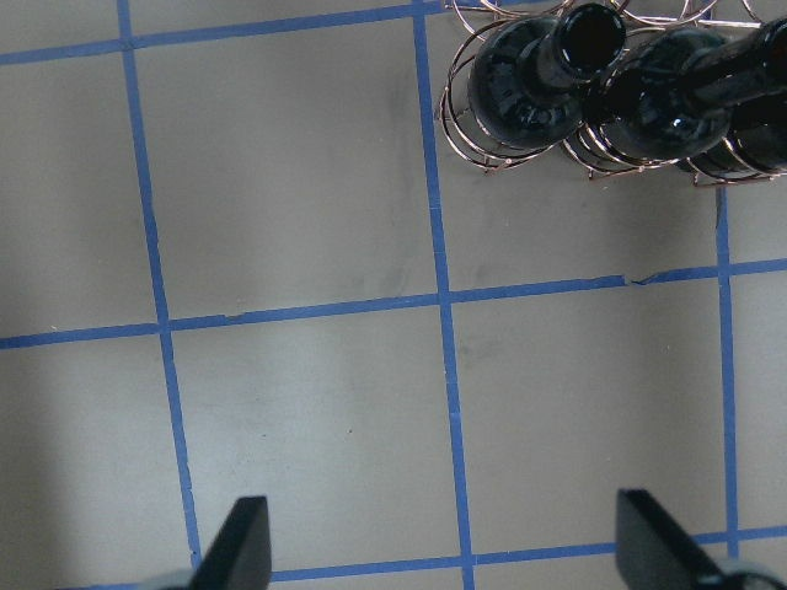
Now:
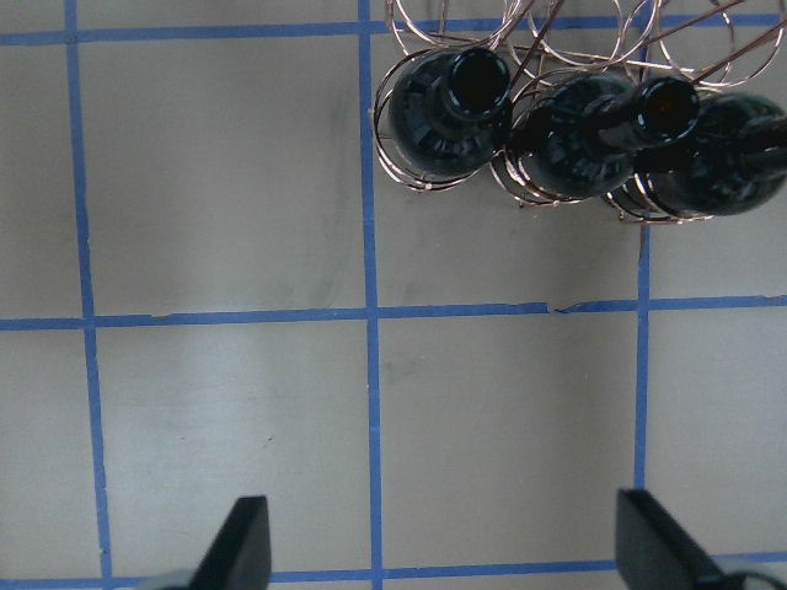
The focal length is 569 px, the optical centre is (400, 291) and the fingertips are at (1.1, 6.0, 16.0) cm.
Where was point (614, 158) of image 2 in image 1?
[712, 114]
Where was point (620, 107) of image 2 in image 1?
[735, 56]
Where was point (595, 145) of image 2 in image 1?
[694, 101]
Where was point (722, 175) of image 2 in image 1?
out of view
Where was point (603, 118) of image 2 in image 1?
[700, 75]
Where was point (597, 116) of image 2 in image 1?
[694, 73]
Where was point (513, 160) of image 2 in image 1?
[594, 128]
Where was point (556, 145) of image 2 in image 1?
[648, 106]
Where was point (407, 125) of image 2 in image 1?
[492, 98]
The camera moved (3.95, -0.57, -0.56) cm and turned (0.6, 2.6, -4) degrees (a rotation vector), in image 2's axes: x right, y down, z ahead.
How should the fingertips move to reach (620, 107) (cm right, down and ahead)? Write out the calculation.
In image 1: (735, 56)
Lens distortion: small
Corrected for the turn = (735, 56) rotated by (-0.6, -2.6, 4) degrees = (715, 91)
Shift in x = 715 − 620 = 95 px
Pixels from centre = 715 − 400 = 315 px
Depth = (focal length × move right − pixels from centre × move ahead) ÷ shift = (569 × 3.95 − 315 × (-0.56)) ÷ 95 = (2247.55 − (-176.4)) ÷ 95 = 2423.95 ÷ 95 = 25.5 cm
Right of the camera = (x − centre x) × depth ÷ focal length = (620 − 400) × 25.5 ÷ 569 = 9.9 cm
Down from the camera = (y − centre y) × depth ÷ focal length = (107 − 291) × 25.5 ÷ 569 = -8.2 cm
Offset = (right, down, depth) − fingertips = (9.9, -8.2, 25.5) − (1.1, 6.0, 16.0) = (8.8, -14.2, 9.5) cm
If I closed now, would that point be between the fingertips? no
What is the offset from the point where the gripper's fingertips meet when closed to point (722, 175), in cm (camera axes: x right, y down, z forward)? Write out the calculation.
In image 1: out of view, so can't triangulate
Estimated depth ≈ 31.8 cm
Right of the camera = (x − centre x) × depth ÷ focal length = (722 − 400) × 31.8 ÷ 569 = 18.0 cm
Down from the camera = (y − centre y) × depth ÷ focal length = (175 − 291) × 31.8 ÷ 569 = -6.5 cm
Offset = (right, down, depth) − fingertips = (18.0, -6.5, 31.8) − (1.1, 6.0, 16.0) = (16.9, -12.5, 15.8) cm
If I closed now, would that point be between the fingertips? no
